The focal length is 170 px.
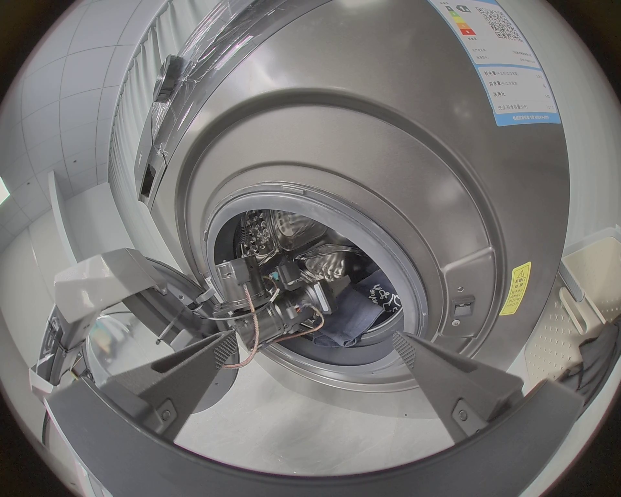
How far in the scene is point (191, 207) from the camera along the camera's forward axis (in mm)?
206

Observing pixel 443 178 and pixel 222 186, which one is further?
pixel 222 186

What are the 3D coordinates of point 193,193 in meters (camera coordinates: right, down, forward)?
(-0.156, -0.072, 0.189)

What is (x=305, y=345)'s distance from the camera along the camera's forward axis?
0.318 meters

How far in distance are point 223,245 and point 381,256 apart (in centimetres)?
22.2

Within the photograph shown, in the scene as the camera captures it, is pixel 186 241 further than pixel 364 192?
Yes

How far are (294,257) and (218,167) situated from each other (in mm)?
453

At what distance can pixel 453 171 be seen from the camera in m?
0.075

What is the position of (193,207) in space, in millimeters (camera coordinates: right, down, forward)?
(-168, -58, 206)

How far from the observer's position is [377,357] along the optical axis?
0.211 metres

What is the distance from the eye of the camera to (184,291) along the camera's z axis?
264 millimetres

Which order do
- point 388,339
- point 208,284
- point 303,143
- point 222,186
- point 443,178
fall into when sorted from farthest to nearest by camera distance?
point 208,284, point 388,339, point 222,186, point 303,143, point 443,178

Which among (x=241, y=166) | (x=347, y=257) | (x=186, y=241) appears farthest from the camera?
(x=347, y=257)

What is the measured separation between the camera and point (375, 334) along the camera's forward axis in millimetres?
263

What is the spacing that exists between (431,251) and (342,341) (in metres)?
0.252

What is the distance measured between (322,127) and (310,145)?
0.015 metres

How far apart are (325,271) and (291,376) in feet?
1.097

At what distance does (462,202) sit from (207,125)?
215 millimetres

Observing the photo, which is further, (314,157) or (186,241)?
(186,241)

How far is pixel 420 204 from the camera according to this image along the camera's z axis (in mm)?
96

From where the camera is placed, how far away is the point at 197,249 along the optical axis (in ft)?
0.852

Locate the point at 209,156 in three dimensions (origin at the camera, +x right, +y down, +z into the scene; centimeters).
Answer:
(-10.7, -9.7, 14.7)

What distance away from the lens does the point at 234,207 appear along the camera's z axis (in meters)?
0.163
